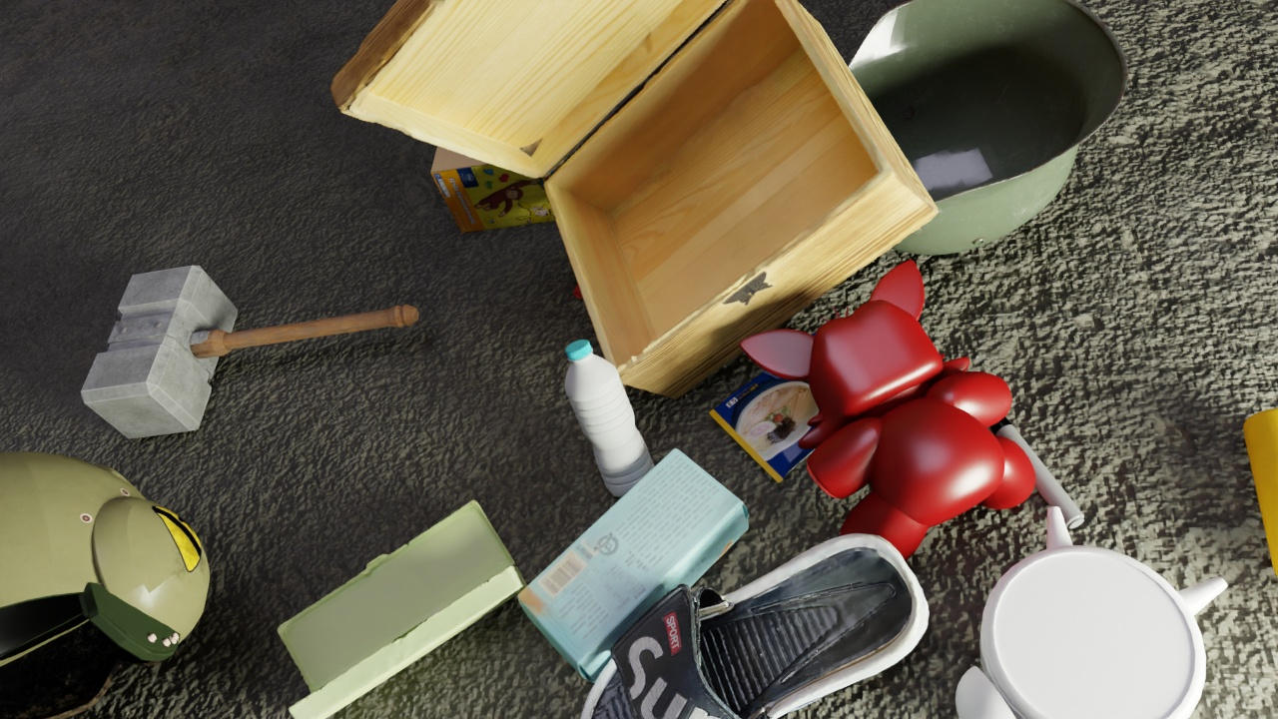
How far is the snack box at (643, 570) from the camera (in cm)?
69.8
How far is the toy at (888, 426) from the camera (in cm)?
68.0
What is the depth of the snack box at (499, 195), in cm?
96.8
